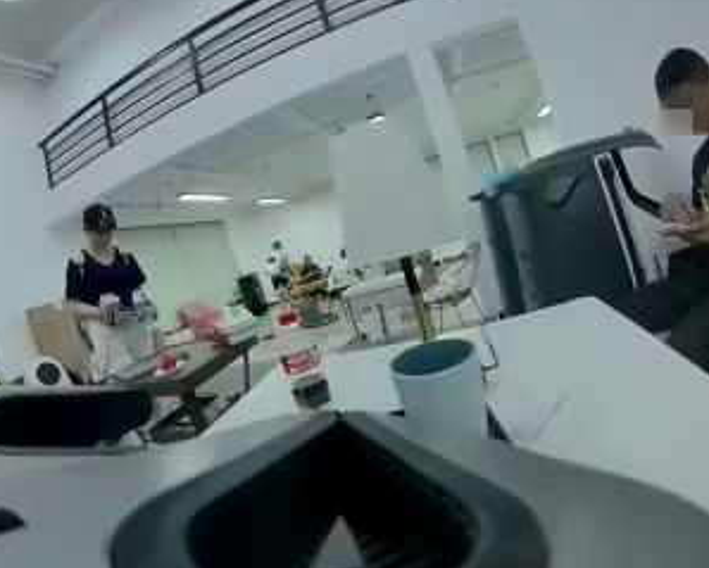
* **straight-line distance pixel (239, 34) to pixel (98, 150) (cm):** 244
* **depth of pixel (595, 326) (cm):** 52
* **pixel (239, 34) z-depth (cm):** 307
